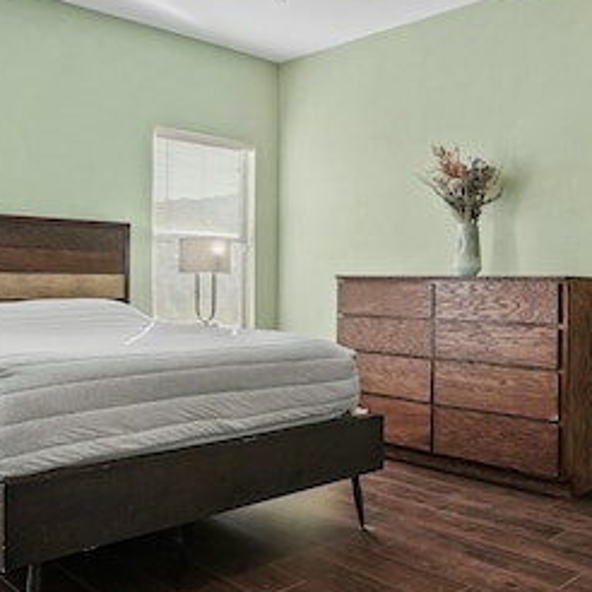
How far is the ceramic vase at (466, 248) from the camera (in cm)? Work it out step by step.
Edges: (468, 219), (468, 277)
True size ≈ 31.6 cm
Size in pixels = 277 − 219 = 58 px
Focal length ≈ 760 px
Depth = focal length × true size / size in pixels = 760 × 31.6 / 58 = 414.1 cm
